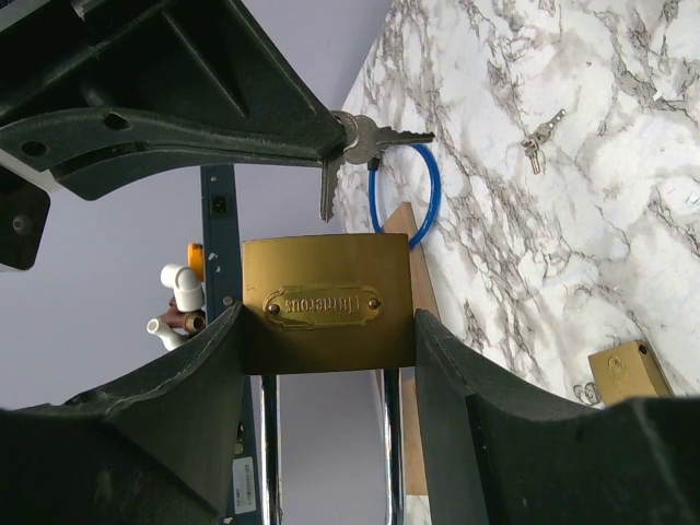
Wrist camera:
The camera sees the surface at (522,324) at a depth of 48.9 centimetres.
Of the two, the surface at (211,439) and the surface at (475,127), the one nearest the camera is the surface at (211,439).
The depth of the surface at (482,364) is 9.5 centimetres.
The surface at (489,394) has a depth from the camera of 7.8 centimetres.
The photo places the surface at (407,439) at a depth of 69.5 centimetres.
